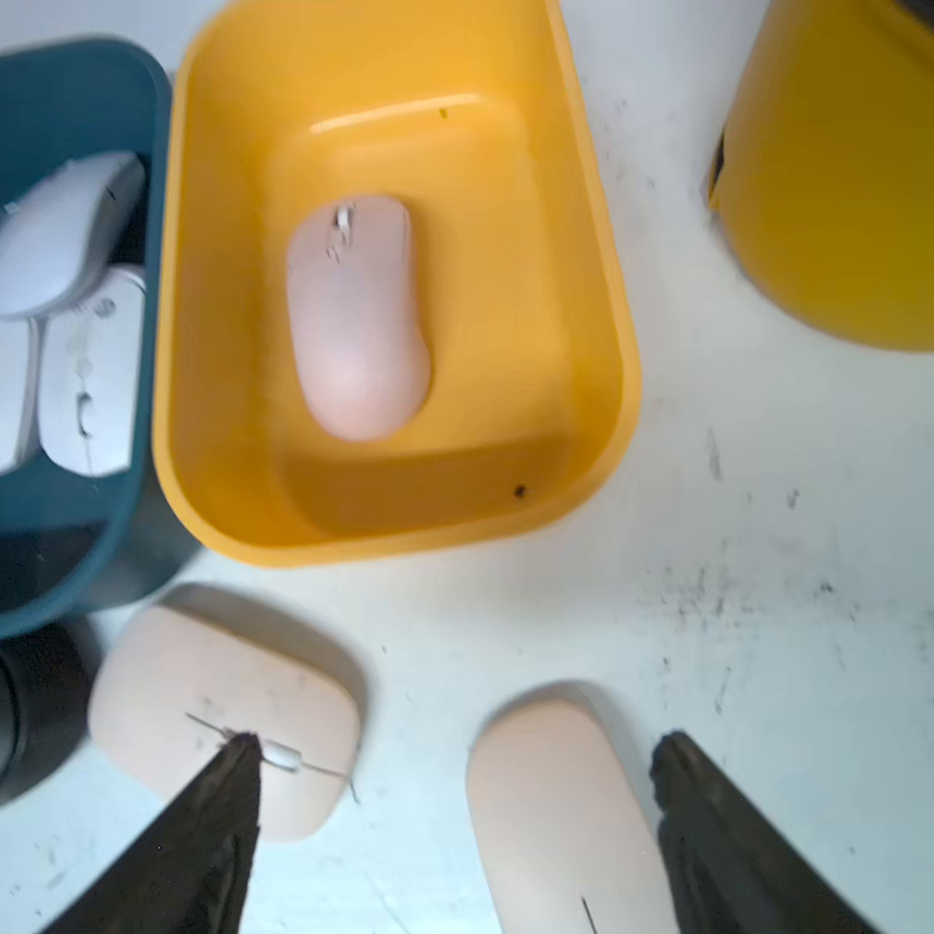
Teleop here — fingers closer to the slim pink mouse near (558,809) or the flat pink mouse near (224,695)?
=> slim pink mouse
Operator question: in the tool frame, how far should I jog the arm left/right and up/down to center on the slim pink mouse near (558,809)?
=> right: 1.3 inches / down: 3.6 inches
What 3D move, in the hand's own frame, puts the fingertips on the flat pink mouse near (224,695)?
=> left: 3.5 inches / down: 2.8 inches / forward: 2.9 inches
